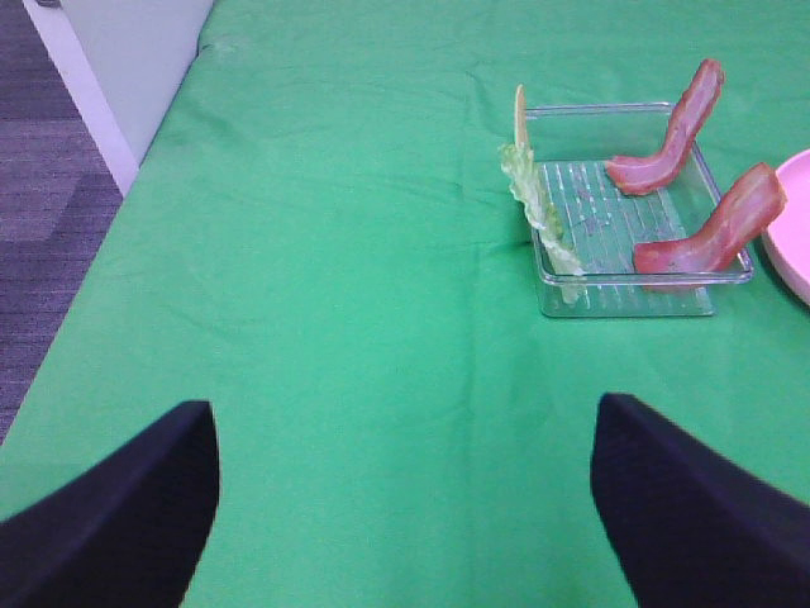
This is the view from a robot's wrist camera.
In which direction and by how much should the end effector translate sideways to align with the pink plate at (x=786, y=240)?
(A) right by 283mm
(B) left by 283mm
(A)
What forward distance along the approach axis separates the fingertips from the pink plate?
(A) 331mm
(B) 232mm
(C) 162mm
(A)
